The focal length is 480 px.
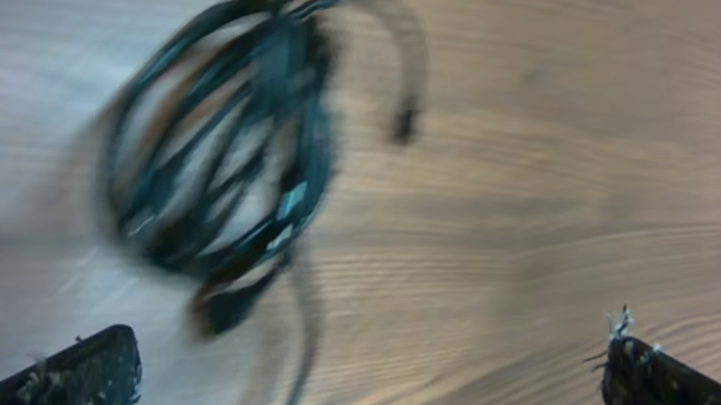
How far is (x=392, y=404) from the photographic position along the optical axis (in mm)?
278

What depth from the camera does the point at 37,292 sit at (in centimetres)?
19.4

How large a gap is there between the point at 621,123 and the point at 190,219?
0.350m

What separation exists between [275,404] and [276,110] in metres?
0.148

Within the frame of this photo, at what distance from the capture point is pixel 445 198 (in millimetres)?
297

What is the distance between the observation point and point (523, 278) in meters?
0.331

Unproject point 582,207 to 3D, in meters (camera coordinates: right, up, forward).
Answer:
(0.172, -0.004, 0.363)

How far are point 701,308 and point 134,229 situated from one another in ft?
1.665

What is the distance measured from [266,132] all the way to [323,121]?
3.2cm

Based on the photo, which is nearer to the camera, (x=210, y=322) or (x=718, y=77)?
(x=210, y=322)

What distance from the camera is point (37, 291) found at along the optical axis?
19.4cm

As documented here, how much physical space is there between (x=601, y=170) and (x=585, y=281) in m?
0.089

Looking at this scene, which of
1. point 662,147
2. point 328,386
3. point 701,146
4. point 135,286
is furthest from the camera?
point 701,146

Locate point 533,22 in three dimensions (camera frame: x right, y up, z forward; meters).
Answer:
(0.126, 0.131, 0.337)

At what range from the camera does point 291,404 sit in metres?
0.247

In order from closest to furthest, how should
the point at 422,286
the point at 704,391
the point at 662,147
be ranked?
the point at 704,391 → the point at 422,286 → the point at 662,147

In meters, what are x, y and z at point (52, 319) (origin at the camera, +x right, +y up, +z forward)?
(-0.124, -0.047, 0.197)

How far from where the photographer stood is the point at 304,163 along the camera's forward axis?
250 mm

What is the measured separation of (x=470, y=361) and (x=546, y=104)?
0.622ft

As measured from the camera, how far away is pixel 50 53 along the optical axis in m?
0.195

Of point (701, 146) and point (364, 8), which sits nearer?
point (364, 8)

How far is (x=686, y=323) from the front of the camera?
0.443 m

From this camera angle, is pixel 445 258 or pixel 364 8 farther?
pixel 445 258
